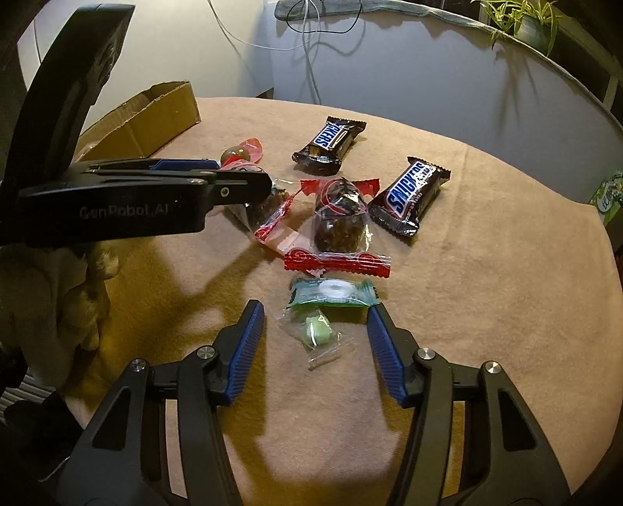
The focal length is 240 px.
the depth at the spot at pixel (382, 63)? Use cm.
47.5 cm
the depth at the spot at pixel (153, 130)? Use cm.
22.2 cm
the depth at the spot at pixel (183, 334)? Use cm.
11.8 cm
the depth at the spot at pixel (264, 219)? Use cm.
15.4 cm
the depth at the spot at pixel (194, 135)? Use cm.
25.3 cm
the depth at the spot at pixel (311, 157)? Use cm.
18.8 cm
